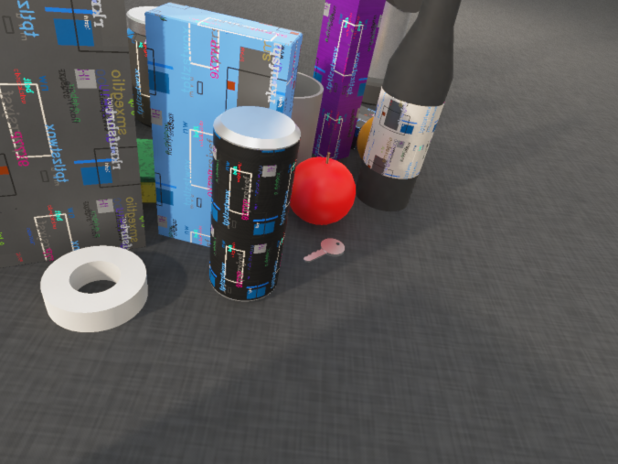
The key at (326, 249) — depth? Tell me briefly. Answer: Roughly 39.4 cm.
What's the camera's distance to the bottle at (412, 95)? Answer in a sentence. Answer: The bottle at (412, 95) sits about 38.9 cm away.
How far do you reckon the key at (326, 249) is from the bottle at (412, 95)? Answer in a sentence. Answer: The distance is about 15.4 cm.
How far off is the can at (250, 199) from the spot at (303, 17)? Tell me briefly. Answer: About 94.7 cm apart.
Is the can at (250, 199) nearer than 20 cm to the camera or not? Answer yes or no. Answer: No.
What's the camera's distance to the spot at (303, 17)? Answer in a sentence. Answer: Its depth is about 108.0 cm.
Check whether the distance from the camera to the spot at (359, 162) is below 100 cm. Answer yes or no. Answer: Yes.
